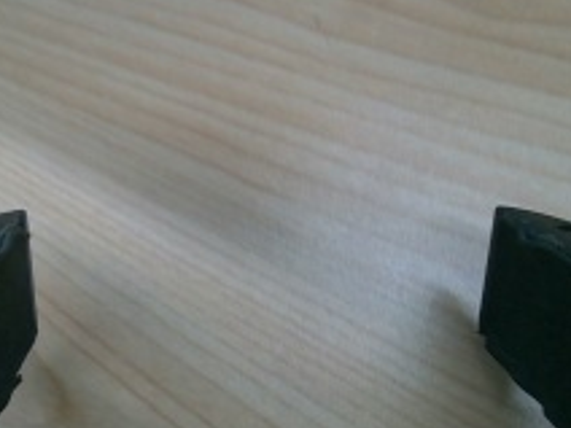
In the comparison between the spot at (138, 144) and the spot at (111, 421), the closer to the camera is the spot at (111, 421).
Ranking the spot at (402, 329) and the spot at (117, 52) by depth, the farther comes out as the spot at (117, 52).
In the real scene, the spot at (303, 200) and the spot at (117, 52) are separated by 2.4in, point to point.
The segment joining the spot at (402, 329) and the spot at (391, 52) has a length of 2.7in.
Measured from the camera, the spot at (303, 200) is 4.9in away.
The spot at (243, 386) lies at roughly 4.2in from the camera.
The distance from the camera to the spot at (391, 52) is 5.7in.
